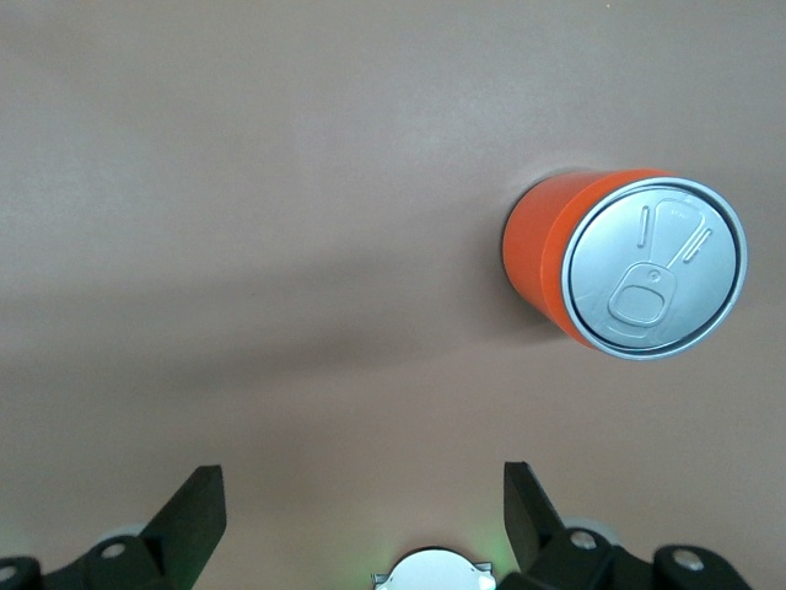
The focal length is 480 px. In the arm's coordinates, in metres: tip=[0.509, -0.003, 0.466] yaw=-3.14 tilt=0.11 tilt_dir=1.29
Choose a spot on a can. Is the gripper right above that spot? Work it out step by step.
Can: at (631, 257)
Where the gripper would land: (394, 263)
Gap right in the picture ≈ 0.214 m
Gap up in the picture ≈ 0.035 m
Picture right, in the arm's axes = (cos(yaw), sin(yaw)) = (cos(-3.14), sin(-3.14)) = (-1.000, -0.002)
Picture up, in the arm's axes = (-sin(yaw), cos(yaw)) = (0.002, -1.000)
Move = gap right × picture right + gap up × picture up = 0.214 × (-1.000, -0.002) + 0.035 × (0.002, -1.000) = (-0.214, -0.035) m
Target = tip + move = (0.509, -0.003) + (-0.214, -0.035) = (0.295, -0.038) m
Distance to move = √((-0.214)² + (-0.035)²) = 0.217 m
Lined up (within 0.02 m)? 0.217 ≥ 0.02, so no
